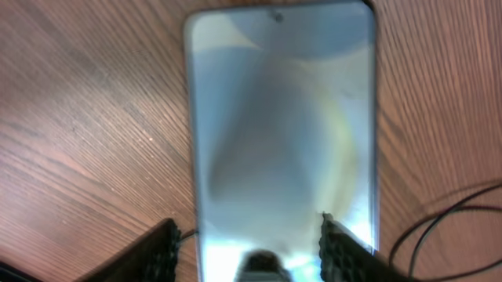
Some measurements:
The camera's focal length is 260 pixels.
forward gripper travel left to the phone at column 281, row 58 = 5 inches
the phone lateral displacement from the jaws = 1 inch right
